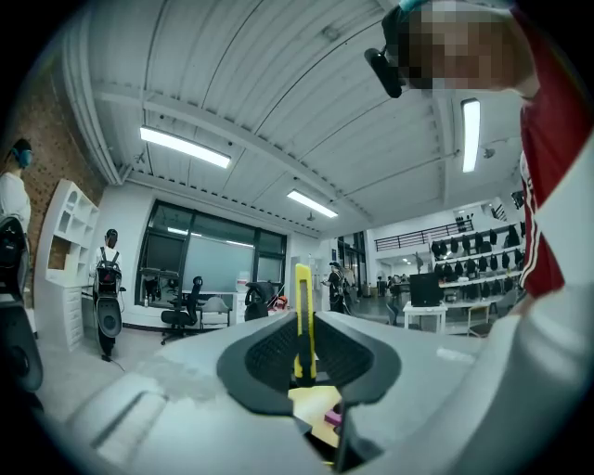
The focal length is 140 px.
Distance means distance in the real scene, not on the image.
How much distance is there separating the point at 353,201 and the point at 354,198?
0.105 meters

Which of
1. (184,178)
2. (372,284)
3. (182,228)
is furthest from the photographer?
(372,284)

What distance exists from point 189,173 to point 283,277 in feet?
10.999

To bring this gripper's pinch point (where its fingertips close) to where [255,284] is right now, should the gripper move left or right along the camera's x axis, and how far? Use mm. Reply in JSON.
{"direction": "left", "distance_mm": 287}

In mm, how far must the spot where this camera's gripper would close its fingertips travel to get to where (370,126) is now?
1975

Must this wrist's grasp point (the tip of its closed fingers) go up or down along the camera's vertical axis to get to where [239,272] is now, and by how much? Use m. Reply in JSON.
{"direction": "down", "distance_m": 0.578}

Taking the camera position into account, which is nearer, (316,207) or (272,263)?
(316,207)

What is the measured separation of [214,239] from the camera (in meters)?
2.956

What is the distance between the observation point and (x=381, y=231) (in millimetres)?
5628

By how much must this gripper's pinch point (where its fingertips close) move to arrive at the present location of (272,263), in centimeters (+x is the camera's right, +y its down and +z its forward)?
(-81.0, 55.5, 374.6)

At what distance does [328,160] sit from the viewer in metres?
1.861

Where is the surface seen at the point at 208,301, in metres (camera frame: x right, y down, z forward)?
(-1.655, 1.068, 2.120)

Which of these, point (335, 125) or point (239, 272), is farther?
point (239, 272)

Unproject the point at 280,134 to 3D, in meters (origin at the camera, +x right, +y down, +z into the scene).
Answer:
(-0.248, -1.321, 1.469)

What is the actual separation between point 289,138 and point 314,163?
0.550 meters

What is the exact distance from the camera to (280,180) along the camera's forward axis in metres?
2.315

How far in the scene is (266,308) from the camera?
108.5cm

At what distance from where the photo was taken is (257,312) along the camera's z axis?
87.4 cm

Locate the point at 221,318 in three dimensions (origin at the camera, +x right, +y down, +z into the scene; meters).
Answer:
(-1.441, 1.402, 2.142)

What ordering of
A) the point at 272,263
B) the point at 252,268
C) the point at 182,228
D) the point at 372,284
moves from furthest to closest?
the point at 372,284, the point at 272,263, the point at 252,268, the point at 182,228

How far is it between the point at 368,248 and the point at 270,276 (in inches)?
162.78

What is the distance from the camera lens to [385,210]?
3.062 m

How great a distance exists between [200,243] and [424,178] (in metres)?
4.638

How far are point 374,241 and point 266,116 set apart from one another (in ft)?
19.089

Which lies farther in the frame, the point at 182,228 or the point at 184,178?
the point at 182,228

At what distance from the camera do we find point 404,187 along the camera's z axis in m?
2.201

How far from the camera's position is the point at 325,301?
3.892 meters
